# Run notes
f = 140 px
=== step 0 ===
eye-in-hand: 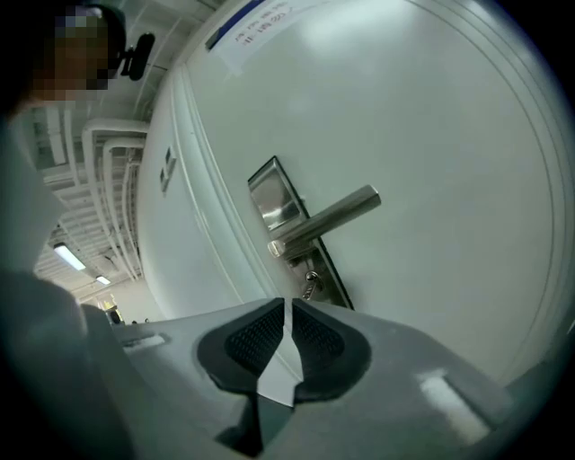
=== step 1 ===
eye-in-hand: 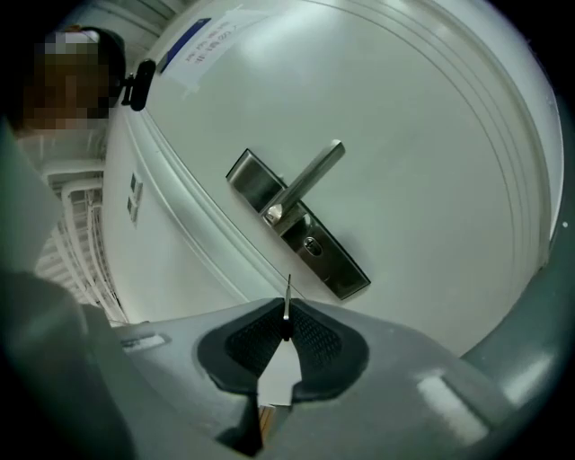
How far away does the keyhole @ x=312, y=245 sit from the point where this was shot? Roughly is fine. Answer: 220 millimetres
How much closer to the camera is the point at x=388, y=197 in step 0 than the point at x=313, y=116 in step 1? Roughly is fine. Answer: 39 millimetres
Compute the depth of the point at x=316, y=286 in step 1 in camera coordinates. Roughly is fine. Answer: 249 millimetres
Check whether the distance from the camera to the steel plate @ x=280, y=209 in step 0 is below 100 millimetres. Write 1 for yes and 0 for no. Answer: 0
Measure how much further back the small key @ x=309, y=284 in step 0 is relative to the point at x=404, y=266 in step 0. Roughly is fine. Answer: 64 millimetres
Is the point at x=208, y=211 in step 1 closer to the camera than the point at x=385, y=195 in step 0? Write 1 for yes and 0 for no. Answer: 0
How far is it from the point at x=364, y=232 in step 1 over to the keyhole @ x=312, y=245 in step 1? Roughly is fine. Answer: 88 millimetres
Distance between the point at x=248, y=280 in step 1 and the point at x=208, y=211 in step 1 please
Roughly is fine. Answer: 165 millimetres
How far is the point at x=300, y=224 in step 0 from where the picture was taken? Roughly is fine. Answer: 183 millimetres
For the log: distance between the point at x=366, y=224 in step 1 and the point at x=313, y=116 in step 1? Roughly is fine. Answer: 190 millimetres
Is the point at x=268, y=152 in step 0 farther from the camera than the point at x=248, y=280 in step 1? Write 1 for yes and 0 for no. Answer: 0
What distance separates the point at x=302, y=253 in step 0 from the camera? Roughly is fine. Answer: 197 millimetres
